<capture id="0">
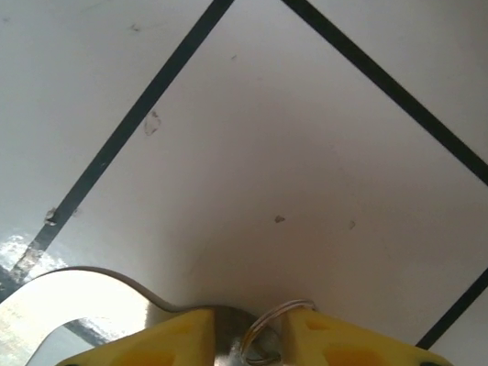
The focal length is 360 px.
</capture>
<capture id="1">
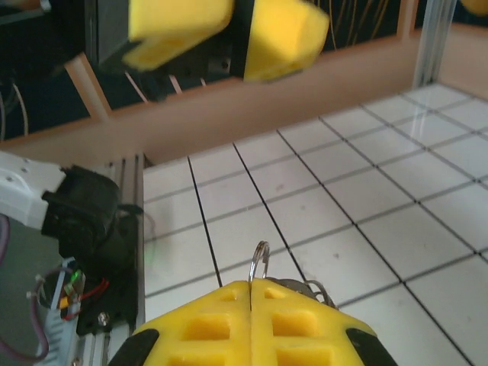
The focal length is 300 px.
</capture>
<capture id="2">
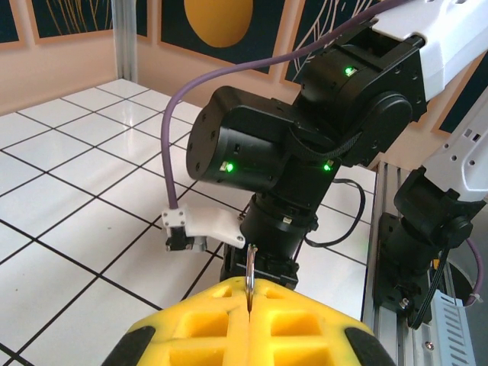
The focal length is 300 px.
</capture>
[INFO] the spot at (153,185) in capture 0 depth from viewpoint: 3.6 in
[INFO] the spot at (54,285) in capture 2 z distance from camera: 12.9 in
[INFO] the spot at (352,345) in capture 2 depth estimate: 2.3 in
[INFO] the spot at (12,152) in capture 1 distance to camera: 23.9 in
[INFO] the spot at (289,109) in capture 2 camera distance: 8.9 in
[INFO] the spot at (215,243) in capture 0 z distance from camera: 3.7 in
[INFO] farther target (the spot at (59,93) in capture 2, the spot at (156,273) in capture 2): the spot at (59,93) in capture 2
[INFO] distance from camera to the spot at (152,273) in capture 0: 3.7 in
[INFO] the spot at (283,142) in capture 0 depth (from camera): 3.6 in
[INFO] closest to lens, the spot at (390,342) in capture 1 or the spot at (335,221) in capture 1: the spot at (390,342) in capture 1
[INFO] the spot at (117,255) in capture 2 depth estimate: 14.8 in
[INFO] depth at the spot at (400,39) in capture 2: 7.8 in
